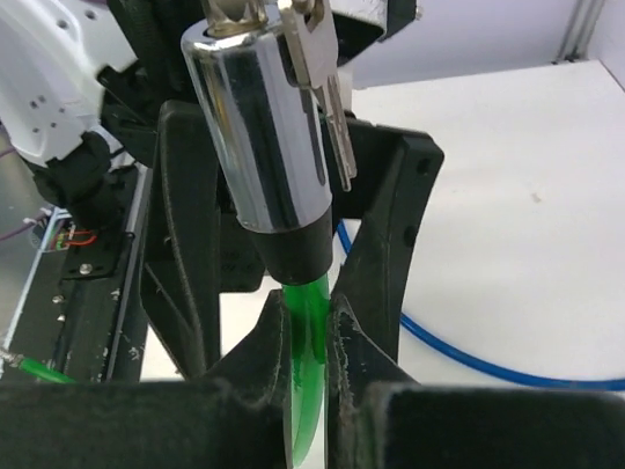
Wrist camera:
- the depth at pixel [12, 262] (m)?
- 0.601m
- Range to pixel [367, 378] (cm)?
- 8.0cm
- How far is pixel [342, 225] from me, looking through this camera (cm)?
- 57.6cm
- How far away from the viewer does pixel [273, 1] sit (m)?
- 0.077m
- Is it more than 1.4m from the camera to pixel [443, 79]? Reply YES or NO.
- NO
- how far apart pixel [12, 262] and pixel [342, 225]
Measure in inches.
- 17.4in
